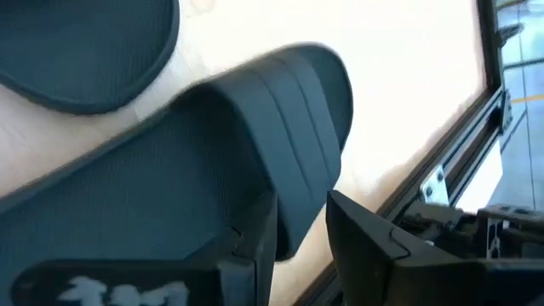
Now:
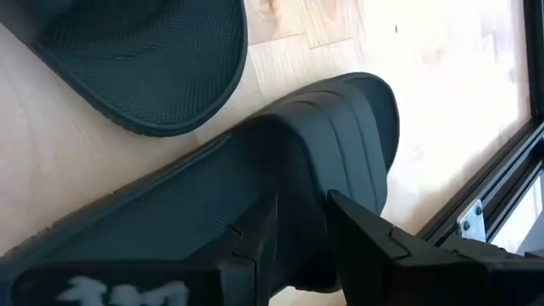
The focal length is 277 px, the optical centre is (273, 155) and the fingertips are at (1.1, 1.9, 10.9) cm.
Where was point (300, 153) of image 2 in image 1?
[240, 126]
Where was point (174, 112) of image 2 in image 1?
[99, 86]
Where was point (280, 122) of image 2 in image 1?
[215, 91]
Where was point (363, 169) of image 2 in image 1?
[313, 143]
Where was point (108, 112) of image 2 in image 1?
[20, 90]
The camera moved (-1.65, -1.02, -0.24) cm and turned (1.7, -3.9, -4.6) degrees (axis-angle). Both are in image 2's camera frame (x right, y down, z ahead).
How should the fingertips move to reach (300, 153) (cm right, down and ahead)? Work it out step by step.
Match in image 1: (240, 126)
Lens distortion: small
Without the rotation = (240, 126) rotated by (-1.7, 3.9, 4.6) degrees = (261, 133)
Parallax in x = 261 - 300 = -39 px
Pixels from centre = 261 - 273 = -12 px
Depth = (focal length × move right - pixels from centre × move ahead) / parallax = (277 × (-1.65) - (-12) × (-0.24)) / (-39) = (-457.05 - 2.88) / (-39) = -459.93 / (-39) = 11.8 cm
Right of the camera = (x - centre x) × depth / focal length = (300 - 273) × 11.8 / 277 = 1.2 cm
Down from the camera = (y - centre y) × depth / focal length = (153 - 155) × 11.8 / 277 = -0.1 cm
Offset = (right, down, depth) - fingertips = (1.2, -0.1, 11.8) - (1.1, 1.9, 10.9) = (0.1, -2.0, 0.9) cm
Would closing now pinch that exact spot? no
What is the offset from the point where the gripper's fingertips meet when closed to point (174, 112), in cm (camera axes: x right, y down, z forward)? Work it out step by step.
Match in image 1: (99, 86)
Lens distortion: small
Without the rotation = (99, 86) rotated by (-1.7, 3.9, 4.6) degrees = (131, 85)
Parallax in x = 131 - 174 = -43 px
Pixels from centre = 131 - 273 = -142 px
Depth = (focal length × move right - pixels from centre × move ahead) / parallax = (277 × (-1.65) - (-142) × (-0.24)) / (-43) = (-457.05 - 34.08) / (-43) = -491.13 / (-43) = 11.4 cm
Right of the camera = (x - centre x) × depth / focal length = (174 - 273) × 11.4 / 277 = -4.1 cm
Down from the camera = (y - centre y) × depth / focal length = (112 - 155) × 11.4 / 277 = -1.8 cm
Offset = (right, down, depth) - fingertips = (-4.1, -1.8, 11.4) - (1.1, 1.9, 10.9) = (-5.2, -3.7, 0.5) cm
Would closing now pinch that exact spot? no
